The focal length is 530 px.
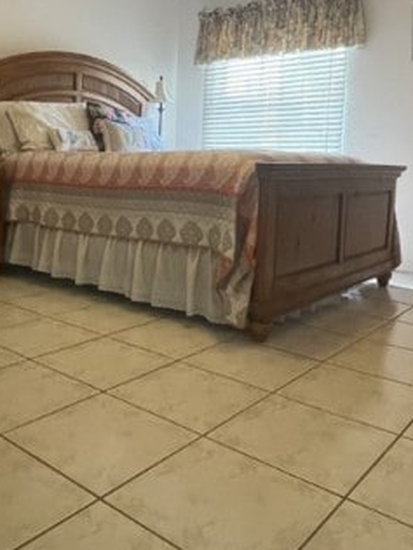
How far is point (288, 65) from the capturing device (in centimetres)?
431

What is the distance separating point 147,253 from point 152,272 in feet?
0.32

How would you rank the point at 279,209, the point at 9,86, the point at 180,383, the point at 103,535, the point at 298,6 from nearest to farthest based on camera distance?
the point at 103,535 → the point at 180,383 → the point at 279,209 → the point at 9,86 → the point at 298,6

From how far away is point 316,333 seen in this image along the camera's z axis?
2467 millimetres

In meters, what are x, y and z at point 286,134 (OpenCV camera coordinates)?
(0.64, -1.21, 4.46)

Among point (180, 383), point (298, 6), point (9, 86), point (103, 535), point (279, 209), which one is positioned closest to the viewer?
point (103, 535)

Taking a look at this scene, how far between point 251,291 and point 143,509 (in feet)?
3.82

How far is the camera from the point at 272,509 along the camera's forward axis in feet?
4.13

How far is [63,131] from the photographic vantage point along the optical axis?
131 inches

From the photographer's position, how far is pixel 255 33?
429cm

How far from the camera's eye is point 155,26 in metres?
4.54

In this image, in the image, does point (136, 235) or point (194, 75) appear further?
point (194, 75)

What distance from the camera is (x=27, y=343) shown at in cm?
209

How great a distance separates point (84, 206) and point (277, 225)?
1.07 metres

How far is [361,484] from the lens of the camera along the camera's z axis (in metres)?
1.38

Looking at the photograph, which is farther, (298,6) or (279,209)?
(298,6)

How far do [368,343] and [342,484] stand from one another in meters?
1.09

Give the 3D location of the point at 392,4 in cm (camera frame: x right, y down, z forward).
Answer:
(132, -198, 381)

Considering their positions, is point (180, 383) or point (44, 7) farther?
point (44, 7)

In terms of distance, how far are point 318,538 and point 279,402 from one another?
1.94ft

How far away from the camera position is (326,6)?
397 cm

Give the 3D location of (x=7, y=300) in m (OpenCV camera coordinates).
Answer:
(-1.05, 0.12, 2.68)

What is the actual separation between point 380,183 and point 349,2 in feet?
5.67
